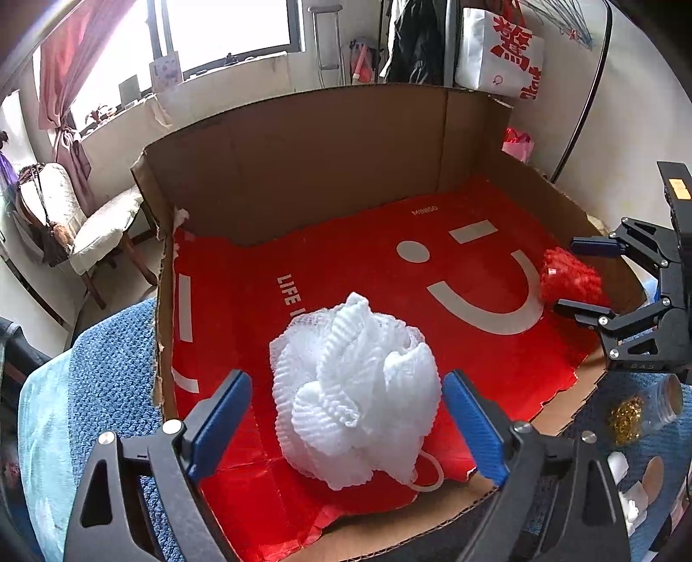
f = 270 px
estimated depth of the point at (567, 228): 20 centimetres
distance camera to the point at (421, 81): 64 centimetres
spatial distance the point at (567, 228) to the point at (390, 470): 28 centimetres
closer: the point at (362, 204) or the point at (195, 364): the point at (195, 364)
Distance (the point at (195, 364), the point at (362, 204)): 22 centimetres
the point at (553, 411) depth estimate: 13 centimetres
